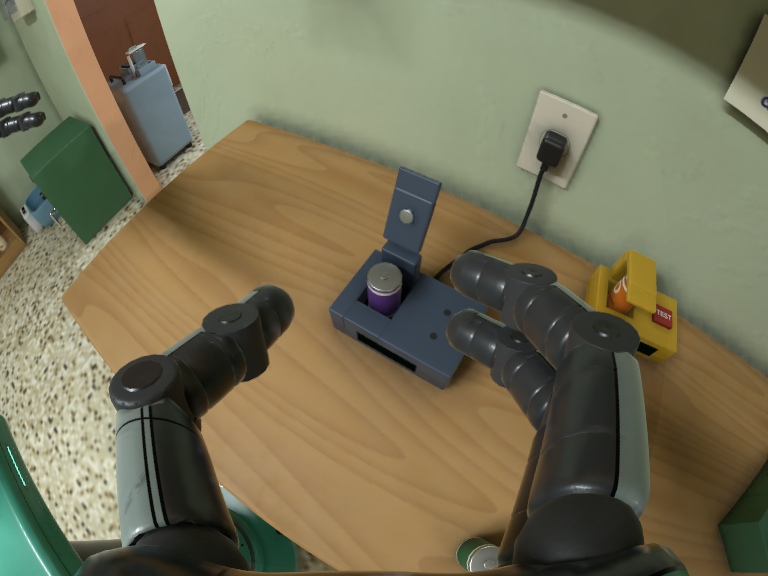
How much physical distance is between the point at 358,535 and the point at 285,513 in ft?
0.242

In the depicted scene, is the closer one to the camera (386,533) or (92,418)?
(386,533)

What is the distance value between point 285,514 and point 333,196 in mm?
409

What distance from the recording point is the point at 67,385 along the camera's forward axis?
1160mm

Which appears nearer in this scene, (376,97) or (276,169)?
(376,97)

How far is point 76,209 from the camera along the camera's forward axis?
55.66 inches

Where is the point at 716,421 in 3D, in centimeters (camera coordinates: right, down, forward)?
(45.2, 18.1, 32.2)

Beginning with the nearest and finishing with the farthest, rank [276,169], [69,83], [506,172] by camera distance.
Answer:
[506,172] → [276,169] → [69,83]

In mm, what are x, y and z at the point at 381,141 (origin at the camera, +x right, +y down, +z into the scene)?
(-4, -225, 528)

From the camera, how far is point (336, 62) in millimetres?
446

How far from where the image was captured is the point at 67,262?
1507 mm

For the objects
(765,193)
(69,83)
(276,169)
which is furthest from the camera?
(69,83)

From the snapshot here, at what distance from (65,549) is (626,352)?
0.631 m

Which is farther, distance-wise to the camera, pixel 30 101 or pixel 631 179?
pixel 631 179

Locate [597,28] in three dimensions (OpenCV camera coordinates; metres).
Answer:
(0.204, -0.248, 0.242)

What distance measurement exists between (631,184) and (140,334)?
63.1 cm

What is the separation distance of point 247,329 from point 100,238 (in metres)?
2.164

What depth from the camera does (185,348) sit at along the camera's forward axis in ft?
0.282

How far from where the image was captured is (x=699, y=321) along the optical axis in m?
0.406

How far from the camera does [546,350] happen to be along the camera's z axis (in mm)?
84

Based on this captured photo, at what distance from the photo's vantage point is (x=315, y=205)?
49.7cm

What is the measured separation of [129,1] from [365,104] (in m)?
2.851

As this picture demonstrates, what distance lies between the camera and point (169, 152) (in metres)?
1.813
